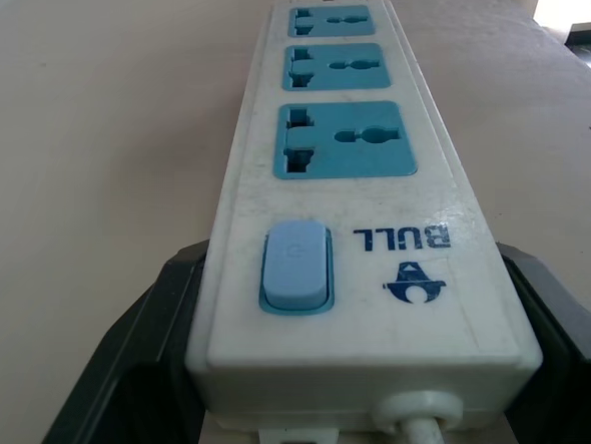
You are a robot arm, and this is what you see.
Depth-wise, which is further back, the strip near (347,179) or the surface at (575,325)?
the strip near (347,179)
